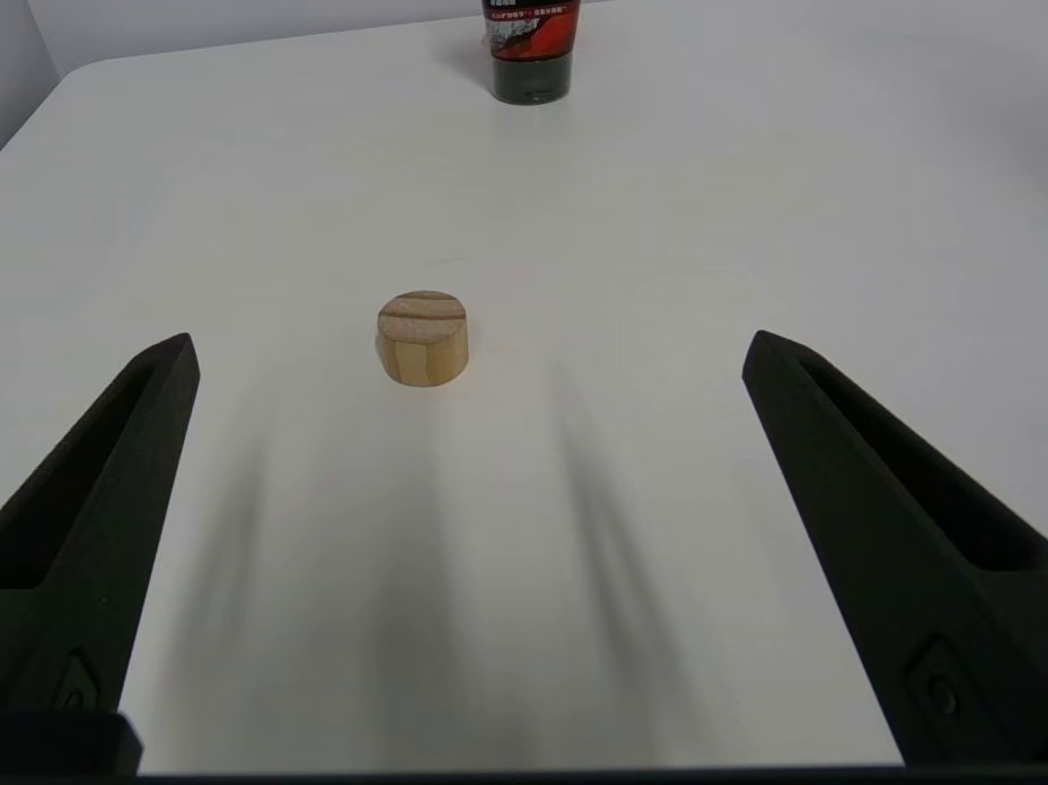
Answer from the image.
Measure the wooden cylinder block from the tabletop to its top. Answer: 23mm
